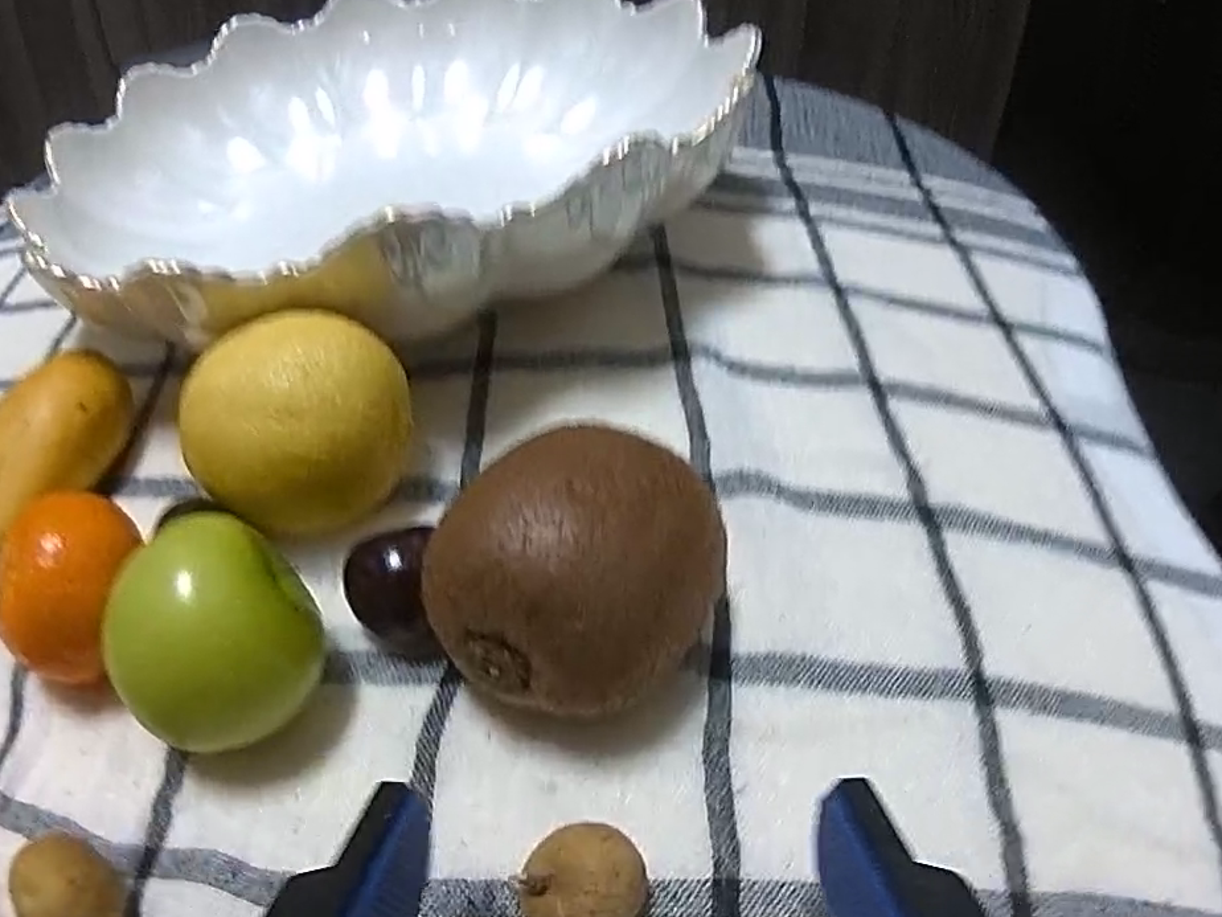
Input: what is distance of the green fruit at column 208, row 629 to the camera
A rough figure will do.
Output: 14 cm.
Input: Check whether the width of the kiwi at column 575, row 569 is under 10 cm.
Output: Yes.
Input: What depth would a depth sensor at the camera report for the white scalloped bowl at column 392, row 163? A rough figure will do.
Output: 32 cm.
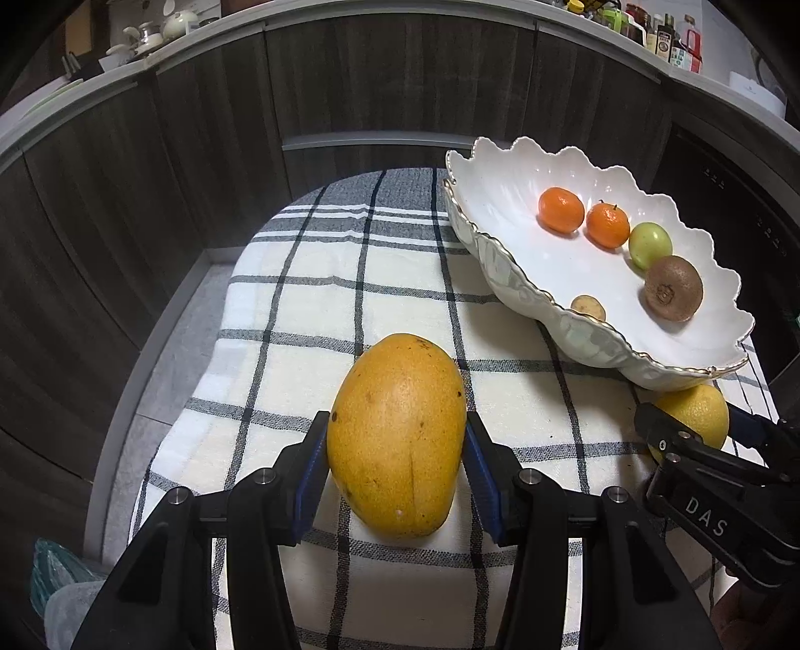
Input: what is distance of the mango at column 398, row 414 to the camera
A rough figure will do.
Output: 9 cm.
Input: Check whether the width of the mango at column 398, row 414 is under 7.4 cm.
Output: Yes.
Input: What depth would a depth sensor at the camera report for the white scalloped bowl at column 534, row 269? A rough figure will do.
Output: 22 cm.
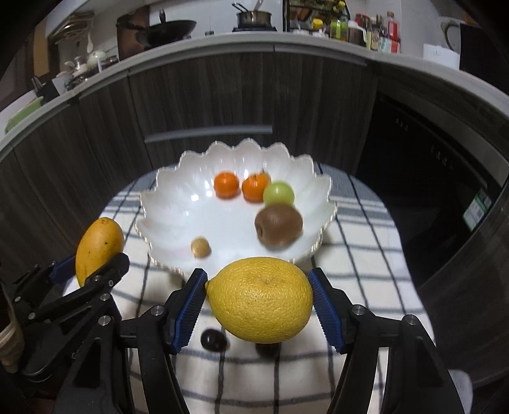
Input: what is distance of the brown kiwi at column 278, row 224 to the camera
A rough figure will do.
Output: 24 cm.
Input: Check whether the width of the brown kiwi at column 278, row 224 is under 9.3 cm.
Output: Yes.
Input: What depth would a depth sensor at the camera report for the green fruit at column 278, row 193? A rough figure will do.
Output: 28 cm.
